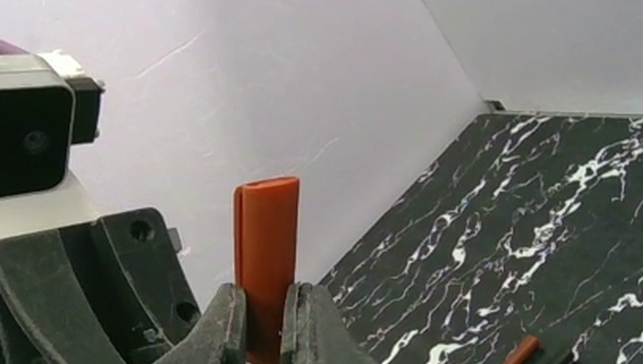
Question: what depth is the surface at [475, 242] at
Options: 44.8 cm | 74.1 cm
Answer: 74.1 cm

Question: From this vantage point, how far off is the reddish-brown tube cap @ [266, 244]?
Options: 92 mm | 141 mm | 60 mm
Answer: 141 mm

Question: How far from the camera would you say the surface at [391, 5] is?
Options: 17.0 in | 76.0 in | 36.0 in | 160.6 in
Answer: 36.0 in

